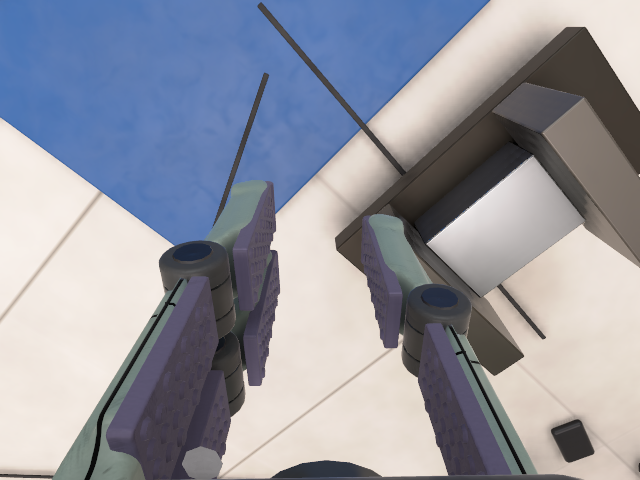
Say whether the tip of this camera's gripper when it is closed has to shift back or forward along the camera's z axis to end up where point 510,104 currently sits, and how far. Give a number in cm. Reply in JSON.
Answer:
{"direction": "forward", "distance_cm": 22.0}

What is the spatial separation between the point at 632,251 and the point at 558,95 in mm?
143

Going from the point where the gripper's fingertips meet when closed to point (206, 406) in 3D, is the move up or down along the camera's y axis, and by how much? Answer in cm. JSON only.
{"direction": "down", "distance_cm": 2.8}

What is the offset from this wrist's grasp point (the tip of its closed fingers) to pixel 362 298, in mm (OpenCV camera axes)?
(56, 70, 419)

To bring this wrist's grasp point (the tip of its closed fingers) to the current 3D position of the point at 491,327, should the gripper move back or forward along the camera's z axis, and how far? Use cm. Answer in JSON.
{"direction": "forward", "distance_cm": 23.7}

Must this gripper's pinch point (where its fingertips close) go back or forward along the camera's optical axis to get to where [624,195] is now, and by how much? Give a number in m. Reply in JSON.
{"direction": "forward", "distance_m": 0.183}

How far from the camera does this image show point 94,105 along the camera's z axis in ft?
1.397

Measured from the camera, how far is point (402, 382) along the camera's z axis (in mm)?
622

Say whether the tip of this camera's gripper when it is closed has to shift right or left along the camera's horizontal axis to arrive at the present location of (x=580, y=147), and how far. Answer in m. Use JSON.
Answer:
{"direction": "right", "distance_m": 0.186}

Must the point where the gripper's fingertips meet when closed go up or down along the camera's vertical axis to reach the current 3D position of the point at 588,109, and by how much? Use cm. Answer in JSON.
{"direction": "up", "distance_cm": 9.7}

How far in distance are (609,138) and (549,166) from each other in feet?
0.181

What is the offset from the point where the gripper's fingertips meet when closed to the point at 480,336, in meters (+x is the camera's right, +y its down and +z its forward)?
(0.144, 0.079, 0.241)

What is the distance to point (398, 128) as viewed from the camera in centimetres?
45.2

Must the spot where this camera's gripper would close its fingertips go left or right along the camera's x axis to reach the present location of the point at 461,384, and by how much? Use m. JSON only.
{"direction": "right", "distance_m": 0.026}

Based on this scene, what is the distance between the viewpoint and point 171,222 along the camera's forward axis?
48.7cm

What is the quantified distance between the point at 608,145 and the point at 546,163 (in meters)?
0.054

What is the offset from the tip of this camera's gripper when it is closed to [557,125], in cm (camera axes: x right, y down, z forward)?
(16.6, -8.8, 15.7)

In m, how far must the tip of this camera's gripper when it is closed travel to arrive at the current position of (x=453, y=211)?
0.287

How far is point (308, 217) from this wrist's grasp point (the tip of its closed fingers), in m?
0.366

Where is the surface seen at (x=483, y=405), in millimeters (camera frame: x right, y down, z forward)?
(28, 29, 72)
